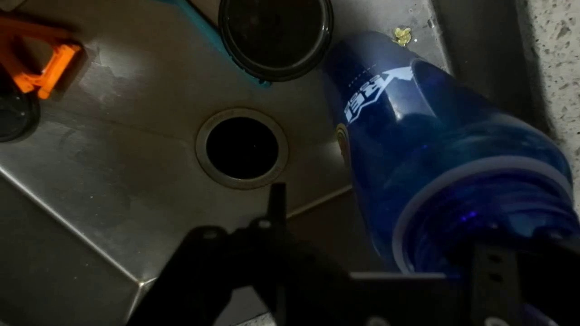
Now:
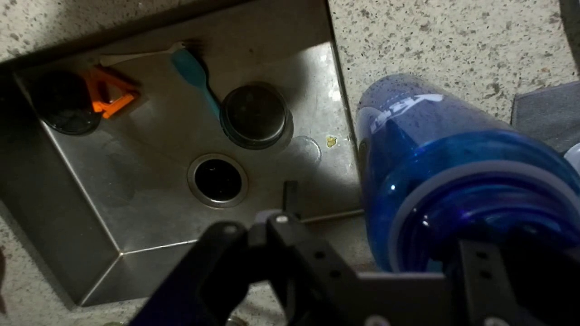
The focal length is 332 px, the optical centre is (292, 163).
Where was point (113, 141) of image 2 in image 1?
[72, 133]
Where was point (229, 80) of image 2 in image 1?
out of view
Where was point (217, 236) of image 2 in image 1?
on the gripper
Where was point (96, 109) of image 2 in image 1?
[24, 88]
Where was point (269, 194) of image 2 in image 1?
[320, 149]
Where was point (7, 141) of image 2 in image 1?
out of view
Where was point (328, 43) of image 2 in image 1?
out of view
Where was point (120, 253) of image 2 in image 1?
[140, 284]
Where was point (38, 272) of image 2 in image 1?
out of view
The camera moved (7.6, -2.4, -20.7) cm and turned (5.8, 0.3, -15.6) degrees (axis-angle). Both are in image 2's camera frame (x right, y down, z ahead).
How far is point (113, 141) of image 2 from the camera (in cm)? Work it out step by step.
In image 1: (72, 133)
Lens distortion: small
Corrected for the turn = (72, 133) rotated by (-5.8, -0.3, 15.6) degrees = (84, 109)
Shift in y = 109 - 141 = -32 px
Pixels from centre = 109 - 163 = -54 px
Depth = (focal length * move down - pixels from centre * move ahead) / shift = (332 * (-2.4) - (-54) * (-20.7)) / (-32) = (-796.8 - 1117.8) / (-32) = -1914.6 / (-32) = 59.8 cm
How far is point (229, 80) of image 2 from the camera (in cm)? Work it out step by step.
In image 1: out of view, so can't triangulate
Depth by eye ≈ 53.9 cm
